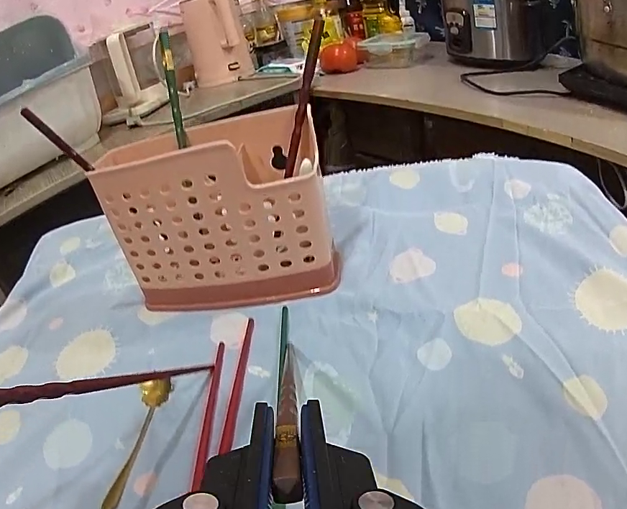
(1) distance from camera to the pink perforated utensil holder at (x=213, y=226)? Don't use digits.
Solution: Three hundred forty-seven millimetres.
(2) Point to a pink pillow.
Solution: Pink pillow not visible.
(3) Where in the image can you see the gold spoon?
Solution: (x=137, y=436)
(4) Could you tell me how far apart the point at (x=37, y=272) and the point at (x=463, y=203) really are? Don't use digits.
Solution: Five hundred thirty millimetres.
